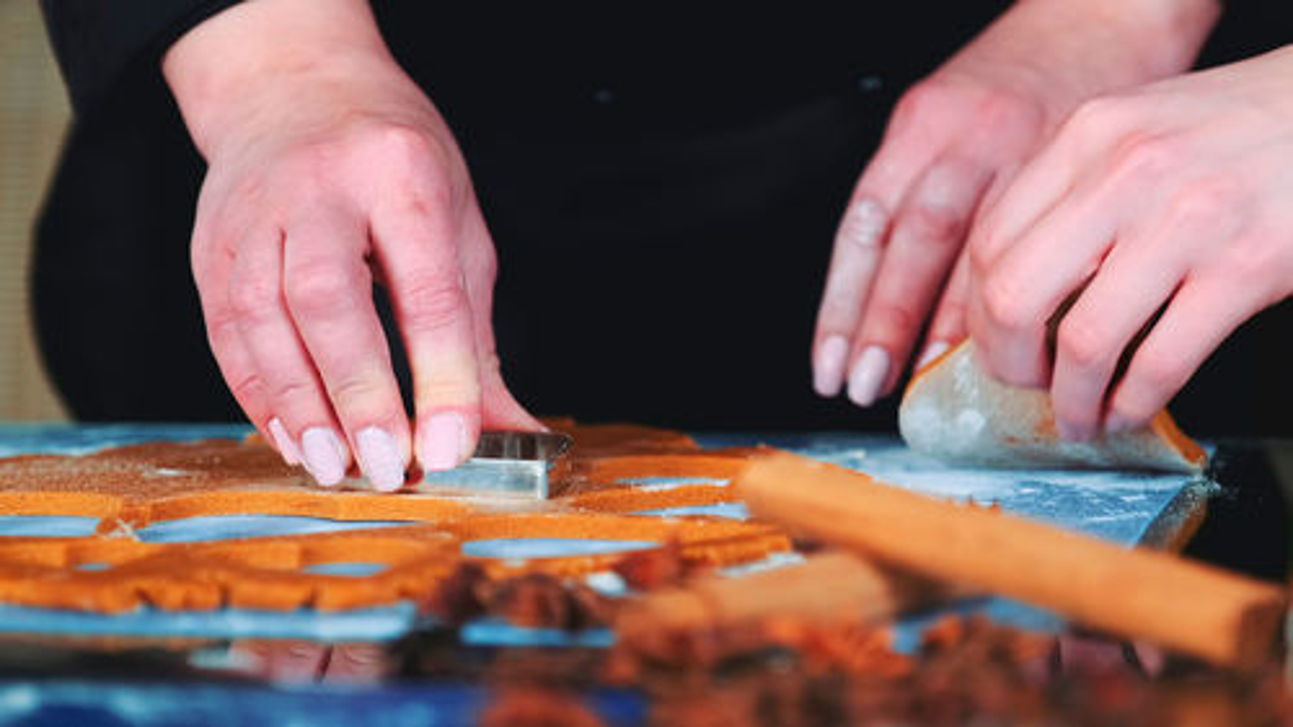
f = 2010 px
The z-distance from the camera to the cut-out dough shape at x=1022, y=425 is 0.55 m.
